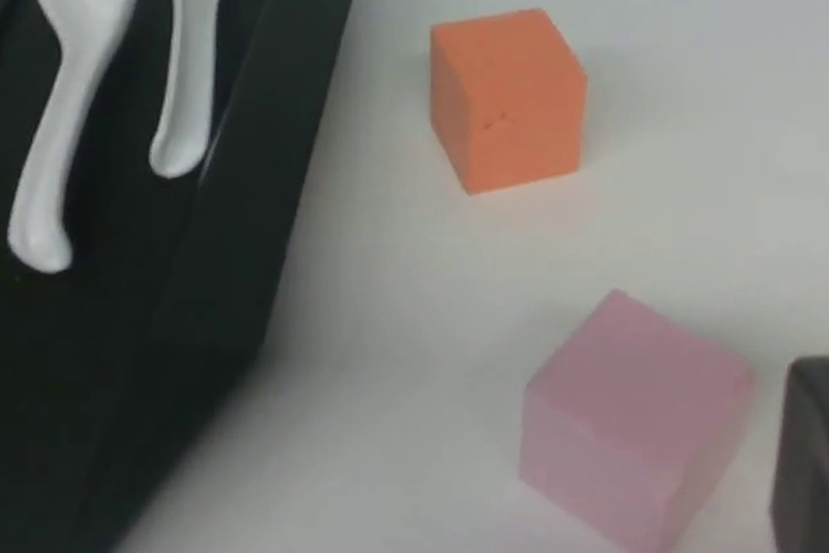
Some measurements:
- How wide is the pink cube where the fingers would close on it?
1. 5 mm
2. 22 mm
3. 44 mm
4. 11 mm
- 3.
- what depth is the pink cube at
1. 110 mm
2. 235 mm
- 2.
